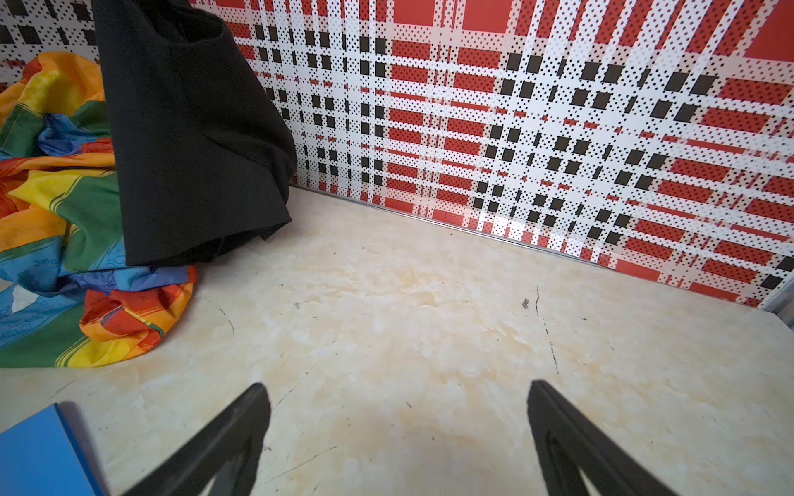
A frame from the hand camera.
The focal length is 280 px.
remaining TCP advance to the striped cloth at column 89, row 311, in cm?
About 16.2 centimetres
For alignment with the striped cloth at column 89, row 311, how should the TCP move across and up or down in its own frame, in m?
Left by 0.312 metres, then down by 0.096 metres
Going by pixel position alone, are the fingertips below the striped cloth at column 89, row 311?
Yes
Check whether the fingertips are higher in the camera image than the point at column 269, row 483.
Yes
